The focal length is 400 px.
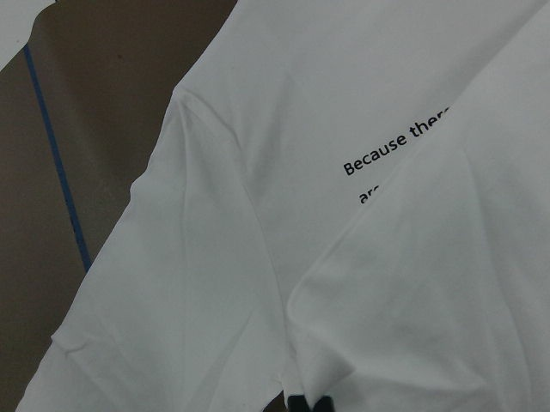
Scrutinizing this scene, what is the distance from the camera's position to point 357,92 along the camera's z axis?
284 mm

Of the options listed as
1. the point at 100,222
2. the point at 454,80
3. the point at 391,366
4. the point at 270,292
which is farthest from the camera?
the point at 100,222

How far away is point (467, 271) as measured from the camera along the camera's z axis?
0.744 ft

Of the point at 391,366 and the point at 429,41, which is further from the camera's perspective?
the point at 429,41

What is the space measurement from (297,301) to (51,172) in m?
0.343

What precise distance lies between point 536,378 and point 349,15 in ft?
0.852

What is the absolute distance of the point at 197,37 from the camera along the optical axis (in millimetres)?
355

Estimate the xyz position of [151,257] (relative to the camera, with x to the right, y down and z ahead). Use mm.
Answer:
(-111, 47, 354)

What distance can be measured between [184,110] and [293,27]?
0.117m

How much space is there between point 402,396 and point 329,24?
0.253 metres

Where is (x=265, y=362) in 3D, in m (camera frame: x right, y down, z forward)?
(-0.008, 0.117, 0.294)

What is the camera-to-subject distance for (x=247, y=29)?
0.332 metres

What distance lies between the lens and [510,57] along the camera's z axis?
0.239 meters

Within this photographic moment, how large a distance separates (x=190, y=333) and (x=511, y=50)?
305mm

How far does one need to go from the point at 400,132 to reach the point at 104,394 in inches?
13.44

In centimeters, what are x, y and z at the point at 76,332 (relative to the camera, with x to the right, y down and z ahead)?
(-19.3, 12.4, 38.5)

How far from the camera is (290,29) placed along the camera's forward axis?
31.3cm

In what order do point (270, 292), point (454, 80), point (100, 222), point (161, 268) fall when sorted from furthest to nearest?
point (100, 222), point (161, 268), point (270, 292), point (454, 80)

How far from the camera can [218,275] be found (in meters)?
0.321

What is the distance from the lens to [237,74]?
0.331 m

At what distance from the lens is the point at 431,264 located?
0.229m

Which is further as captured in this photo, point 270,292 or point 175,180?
point 175,180

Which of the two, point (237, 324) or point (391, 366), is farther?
point (237, 324)
